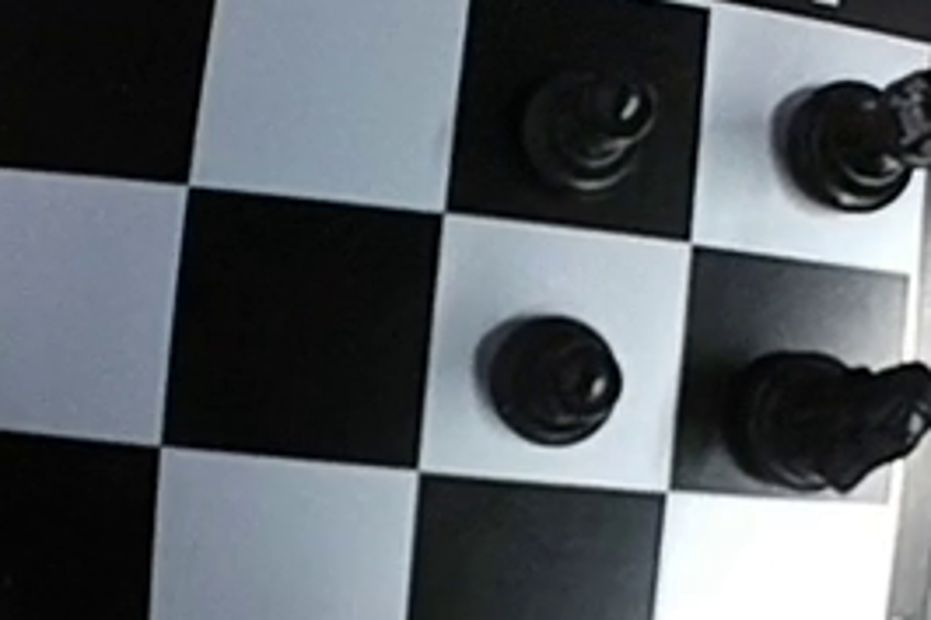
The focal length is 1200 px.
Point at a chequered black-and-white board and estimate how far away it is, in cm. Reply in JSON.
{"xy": [180, 208], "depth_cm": 13.9}
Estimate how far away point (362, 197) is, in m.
0.144
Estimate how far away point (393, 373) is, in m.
0.144
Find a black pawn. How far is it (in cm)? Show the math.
Location: (551, 373)
Edges: (488, 380), (621, 380)
Apparent span = 621 - 488 = 133 px
Real span ≈ 1.6 cm
Distance = focal length × real span / apparent span = 1200 × 1.6 / 133 = 14.4 cm
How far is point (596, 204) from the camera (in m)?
0.149
